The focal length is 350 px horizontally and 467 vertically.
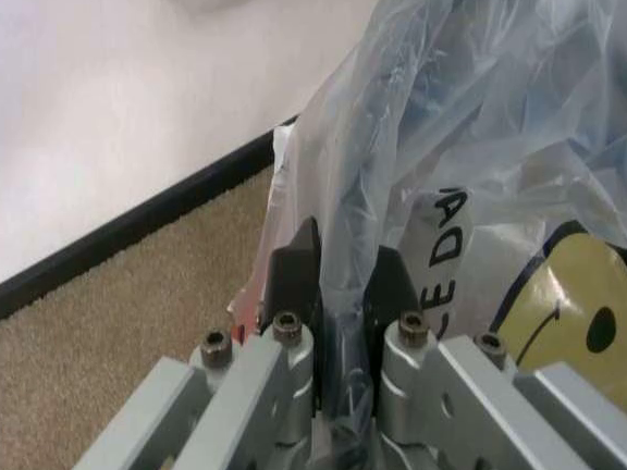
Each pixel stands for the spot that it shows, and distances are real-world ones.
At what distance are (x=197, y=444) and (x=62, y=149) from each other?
1.236ft

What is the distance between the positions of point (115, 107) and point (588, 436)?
38.6 centimetres

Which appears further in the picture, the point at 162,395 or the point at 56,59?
the point at 56,59

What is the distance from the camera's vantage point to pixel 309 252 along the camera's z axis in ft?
0.384

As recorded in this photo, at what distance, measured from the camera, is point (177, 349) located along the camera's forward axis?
0.441 metres

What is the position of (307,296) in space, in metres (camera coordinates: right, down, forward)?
(-0.002, 0.013, 0.102)

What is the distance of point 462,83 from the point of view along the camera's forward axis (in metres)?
0.148

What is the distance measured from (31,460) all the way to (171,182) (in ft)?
0.985

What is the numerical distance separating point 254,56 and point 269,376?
0.348 metres

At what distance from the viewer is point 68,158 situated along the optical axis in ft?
1.155

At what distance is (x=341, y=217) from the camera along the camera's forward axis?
0.106m

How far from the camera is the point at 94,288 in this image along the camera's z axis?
0.461m

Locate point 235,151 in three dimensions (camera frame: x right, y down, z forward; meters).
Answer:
(-0.102, -0.082, 0.463)

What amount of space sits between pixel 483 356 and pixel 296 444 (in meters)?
0.048

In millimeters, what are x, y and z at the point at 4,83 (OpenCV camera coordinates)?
(-253, -93, 278)

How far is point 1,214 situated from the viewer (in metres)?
0.358

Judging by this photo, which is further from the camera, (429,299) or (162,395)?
(429,299)

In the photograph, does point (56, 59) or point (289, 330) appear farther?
point (56, 59)

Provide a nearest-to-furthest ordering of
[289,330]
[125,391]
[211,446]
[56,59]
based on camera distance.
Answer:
[211,446]
[289,330]
[56,59]
[125,391]

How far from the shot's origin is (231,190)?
1.644 feet

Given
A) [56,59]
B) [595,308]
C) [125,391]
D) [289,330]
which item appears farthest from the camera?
[125,391]

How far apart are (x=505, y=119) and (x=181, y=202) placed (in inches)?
16.03

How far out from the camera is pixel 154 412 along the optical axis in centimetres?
6.8
